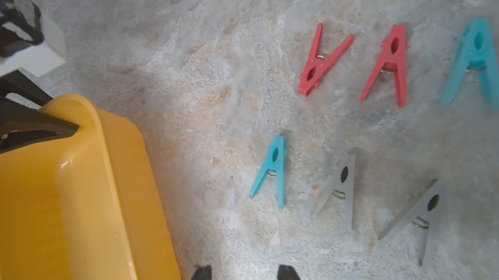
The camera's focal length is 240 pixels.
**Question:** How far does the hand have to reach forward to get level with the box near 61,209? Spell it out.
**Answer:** sixteen centimetres

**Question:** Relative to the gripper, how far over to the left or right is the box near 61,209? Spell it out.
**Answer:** twenty-two centimetres left

